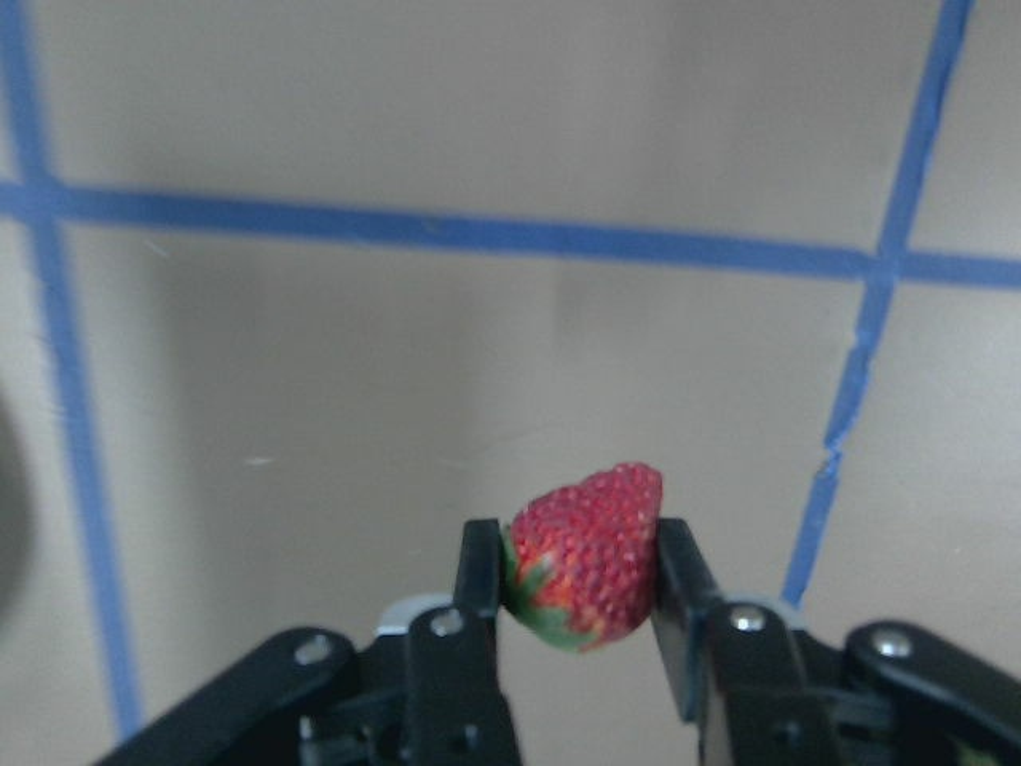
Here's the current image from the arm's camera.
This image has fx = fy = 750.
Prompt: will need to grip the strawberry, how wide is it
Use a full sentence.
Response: Measured across, the strawberry comes to 28 millimetres.

